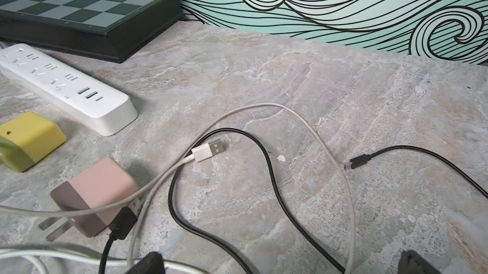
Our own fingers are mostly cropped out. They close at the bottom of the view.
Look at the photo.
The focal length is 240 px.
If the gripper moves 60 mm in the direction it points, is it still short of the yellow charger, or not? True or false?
True.
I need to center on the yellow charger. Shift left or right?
Left.
